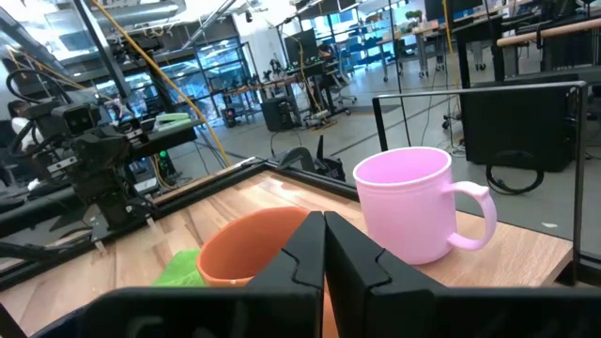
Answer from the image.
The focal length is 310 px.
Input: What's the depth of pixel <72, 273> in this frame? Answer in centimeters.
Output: approximately 56.2 cm
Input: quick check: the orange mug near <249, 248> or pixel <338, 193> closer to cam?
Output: the orange mug near <249, 248>
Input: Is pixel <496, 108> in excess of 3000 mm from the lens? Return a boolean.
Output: false
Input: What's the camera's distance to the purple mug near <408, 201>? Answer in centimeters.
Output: approximately 24.3 cm
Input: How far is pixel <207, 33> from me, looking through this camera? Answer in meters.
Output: approximately 4.974 m
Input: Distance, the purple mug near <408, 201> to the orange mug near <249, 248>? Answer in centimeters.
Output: approximately 13.5 cm
